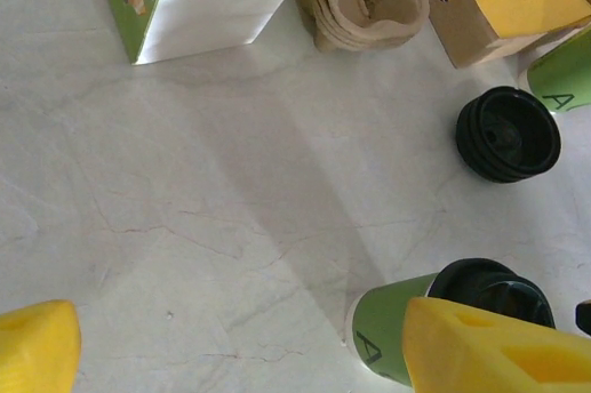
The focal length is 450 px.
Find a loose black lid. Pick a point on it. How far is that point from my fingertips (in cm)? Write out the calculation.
Where the fingertips would meet: pixel (240, 324), depth ≈ 9.3 cm
Loose black lid: pixel (506, 134), depth ≈ 43.4 cm
Forward = object depth - fingertip depth = 43.4 - 9.3 = 34.1 cm
Right of the fingertips ≈ 26.2 cm
Down from the fingertips ≈ -5.5 cm
Total distance = √(forward² + right² + down²) = √(34.1² + 26.2² + (-5.5)²) = 43.4 cm
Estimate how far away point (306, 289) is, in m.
0.34
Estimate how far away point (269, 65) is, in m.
0.40
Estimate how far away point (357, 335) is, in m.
0.33
